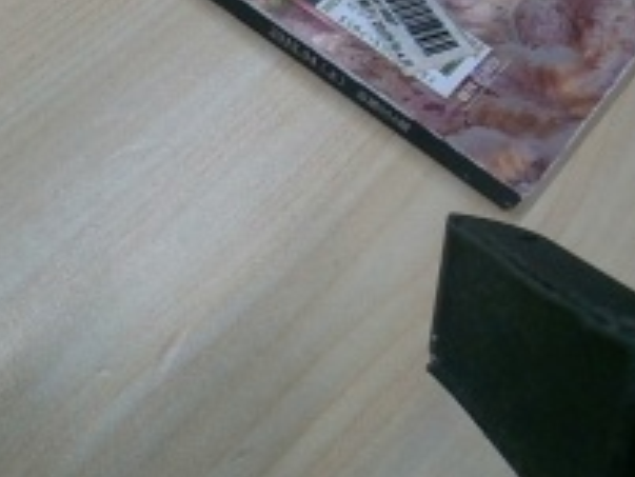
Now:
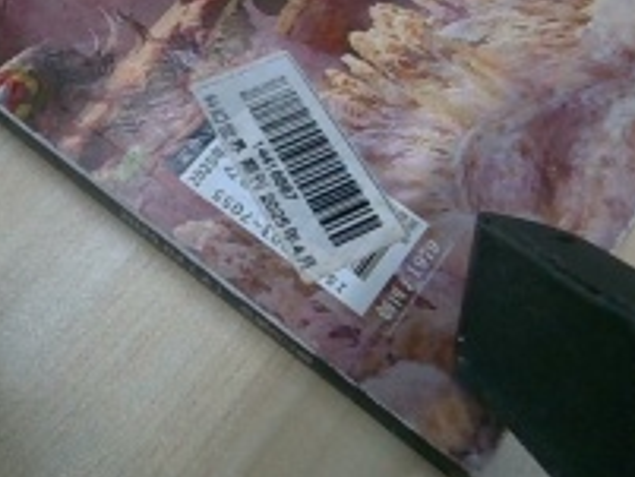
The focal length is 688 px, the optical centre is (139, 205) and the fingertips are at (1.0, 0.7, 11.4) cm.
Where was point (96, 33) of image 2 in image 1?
out of view
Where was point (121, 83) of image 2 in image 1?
out of view
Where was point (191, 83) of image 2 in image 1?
out of view
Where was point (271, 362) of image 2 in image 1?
[374, 137]
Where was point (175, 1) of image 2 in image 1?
out of view
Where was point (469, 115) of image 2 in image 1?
out of view
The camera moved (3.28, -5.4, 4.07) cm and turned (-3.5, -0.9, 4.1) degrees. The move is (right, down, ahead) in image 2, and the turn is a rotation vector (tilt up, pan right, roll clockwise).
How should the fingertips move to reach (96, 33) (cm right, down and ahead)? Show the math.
Same point in image 1: out of view, so can't triangulate
Depth ≈ 12.6 cm
Right of the camera = (x − centre x) × depth ÷ focal length = (96 − 139) × 12.6 ÷ 688 = -0.8 cm
Down from the camera = (y − centre y) × depth ÷ focal length = (33 − 205) × 12.6 ÷ 688 = -3.1 cm
From the fingertips = (right, down, depth) − fingertips = (-0.8, -3.1, 12.6) − (1.0, 0.7, 11.4) = (-1.8, -3.8, 1.2) cm
Between the fingers? no
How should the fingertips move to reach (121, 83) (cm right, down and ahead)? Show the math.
Same point in image 1: out of view, so can't triangulate
Depth ≈ 12.2 cm
Right of the camera = (x − centre x) × depth ÷ focal length = (121 − 139) × 12.2 ÷ 688 = -0.3 cm
Down from the camera = (y − centre y) × depth ÷ focal length = (83 − 205) × 12.2 ÷ 688 = -2.2 cm
From the fingertips = (right, down, depth) − fingertips = (-0.3, -2.2, 12.2) − (1.0, 0.7, 11.4) = (-1.3, -2.9, 0.8) cm
Between the fingers? no
